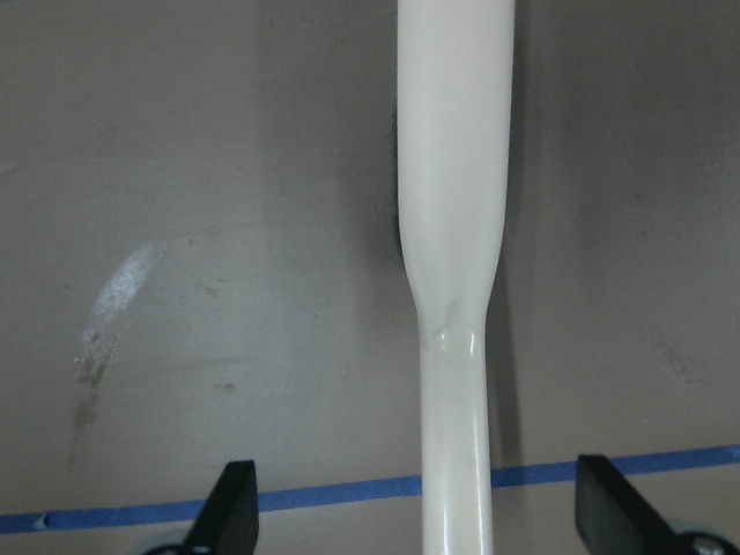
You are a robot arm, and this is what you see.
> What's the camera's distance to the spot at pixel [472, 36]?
Looks like 191mm.
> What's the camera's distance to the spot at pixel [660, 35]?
Looks like 243mm.
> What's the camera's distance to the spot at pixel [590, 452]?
Looks like 275mm.
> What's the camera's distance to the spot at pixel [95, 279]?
Looks like 258mm.
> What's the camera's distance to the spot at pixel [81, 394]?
Looks like 267mm.
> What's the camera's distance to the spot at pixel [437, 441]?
Looks like 203mm.
